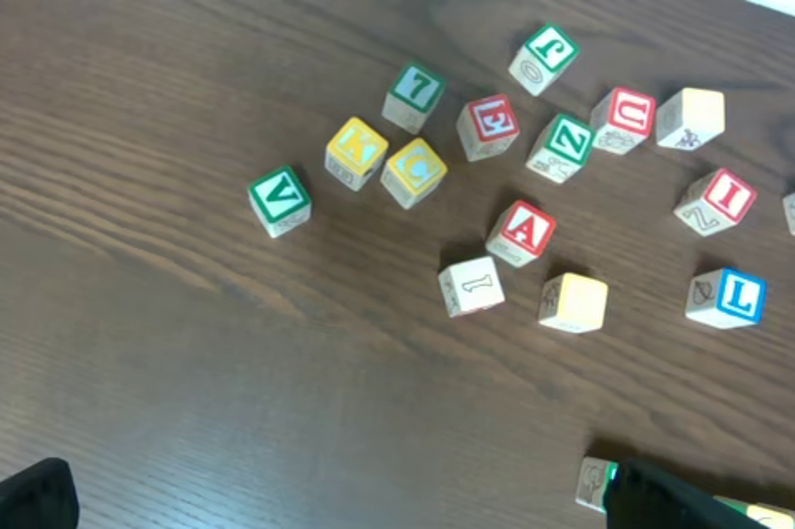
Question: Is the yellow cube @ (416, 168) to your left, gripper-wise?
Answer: Nope.

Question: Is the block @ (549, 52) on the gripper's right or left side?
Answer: Right!

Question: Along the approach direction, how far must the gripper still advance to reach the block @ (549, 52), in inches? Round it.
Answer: About 13 in, forward only.

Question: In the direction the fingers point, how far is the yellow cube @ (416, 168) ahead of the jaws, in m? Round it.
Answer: The yellow cube @ (416, 168) is 0.28 m ahead.

